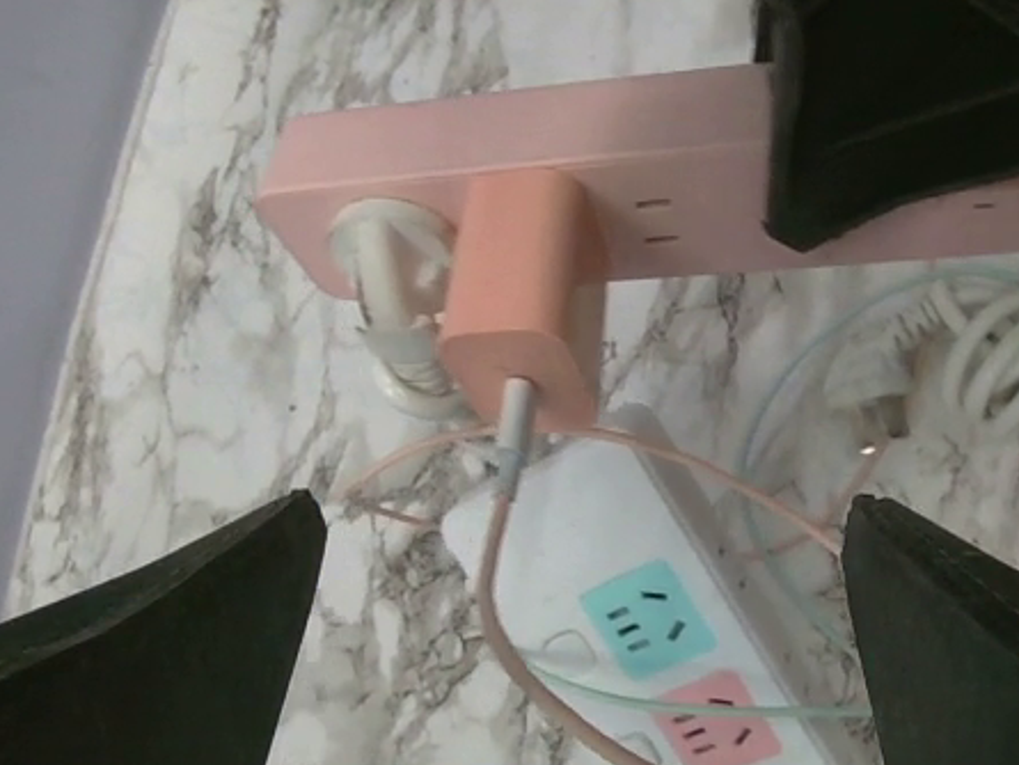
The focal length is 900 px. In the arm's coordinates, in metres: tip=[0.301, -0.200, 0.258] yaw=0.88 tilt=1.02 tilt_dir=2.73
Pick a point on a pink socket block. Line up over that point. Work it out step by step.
Pink socket block: at (713, 745)
Where the gripper would land: (850, 495)
Offset right in the picture ≈ -0.030 m
Offset up in the picture ≈ -0.081 m
Picture right, in the arm's axes = (cos(yaw), sin(yaw)) = (cos(0.88), sin(0.88)) = (0.637, 0.771)
Picture up, in the arm's axes = (-sin(yaw), cos(yaw)) = (-0.771, 0.637)
Move = offset right × picture right + offset up × picture up = -0.030 × (0.637, 0.771) + (-0.081) × (-0.771, 0.637) = (0.043, -0.075) m
New position = tip + move = (0.301, -0.200) + (0.043, -0.075) = (0.344, -0.275) m
Length of the move = √(0.043² + (-0.075)²) = 0.086 m
Lined up before moving (within 0.02 m)? 0.086 ≥ 0.02, so no
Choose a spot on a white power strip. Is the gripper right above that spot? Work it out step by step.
White power strip: at (626, 601)
Where the gripper would land: (850, 495)
Offset right in the picture ≈ -0.054 m
Offset up in the picture ≈ -0.033 m
Picture right, in the arm's axes = (cos(yaw), sin(yaw)) = (cos(0.88), sin(0.88)) = (0.637, 0.771)
Picture up, in the arm's axes = (-sin(yaw), cos(yaw)) = (-0.771, 0.637)
Move = offset right × picture right + offset up × picture up = -0.054 × (0.637, 0.771) + (-0.033) × (-0.771, 0.637) = (-0.009, -0.063) m
New position = tip + move = (0.301, -0.200) + (-0.009, -0.063) = (0.292, -0.263) m
Length of the move = √((-0.009)² + (-0.063)²) = 0.064 m
Lined up (within 0.02 m)? 0.064 ≥ 0.02, so no
